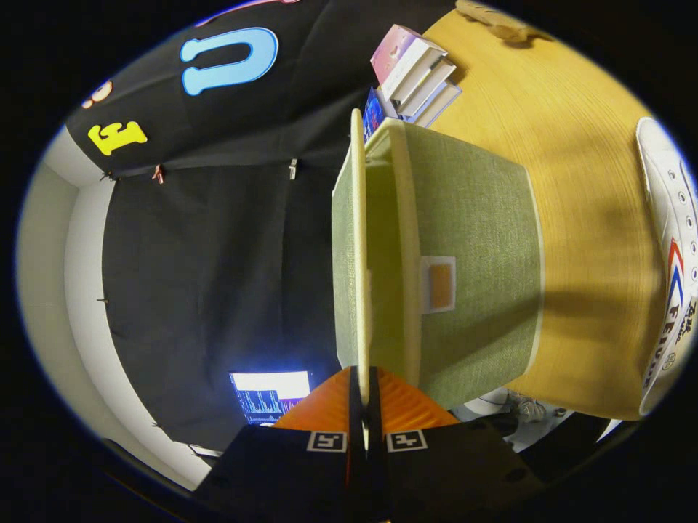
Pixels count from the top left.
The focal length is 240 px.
How far is it from the spot at pixel column 220, row 378 over to the spot at pixel column 424, row 144 (cm)? Leave out the unit.
Answer:
122.5
distance from camera to the spot at pixel column 454, row 192 (cm)? Leave out the unit.
Answer:
15.7
In terms of depth, which comes first from the camera: the spot at pixel column 406, row 281 or the spot at pixel column 557, row 232?
Answer:
spot at pixel column 406, row 281
How far back from the lens is the spot at pixel column 424, row 144 (cm)? Leave out the unit.
Answer:
15.1
How far does the camera sit from the spot at pixel column 284, row 322 (cm)? Leave out the unit.
Answer:
95.7
Checking: how far is the spot at pixel column 406, row 281 from the spot at pixel column 557, row 232 (cm)? Leave out the unit.
Answer:
18.5
